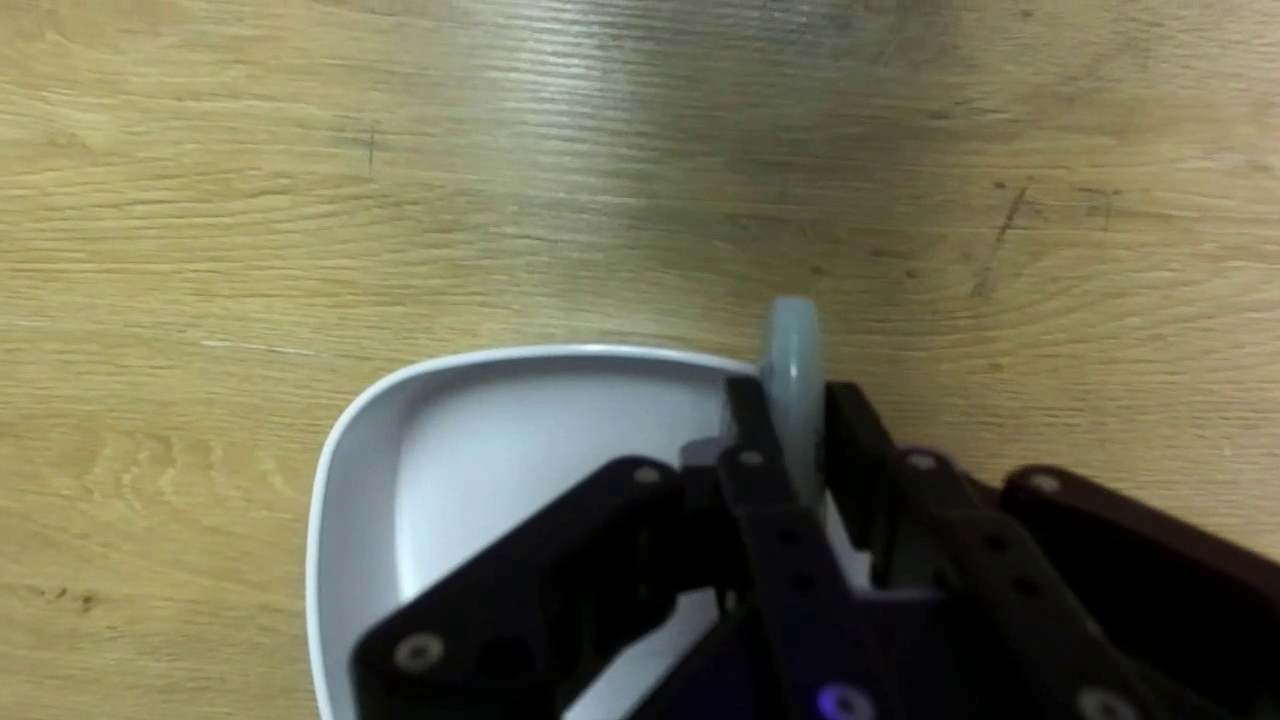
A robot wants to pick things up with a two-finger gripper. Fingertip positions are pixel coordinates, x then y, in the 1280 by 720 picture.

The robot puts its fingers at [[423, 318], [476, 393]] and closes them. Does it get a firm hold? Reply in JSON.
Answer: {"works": true}

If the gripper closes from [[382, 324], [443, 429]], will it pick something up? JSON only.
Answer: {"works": true}

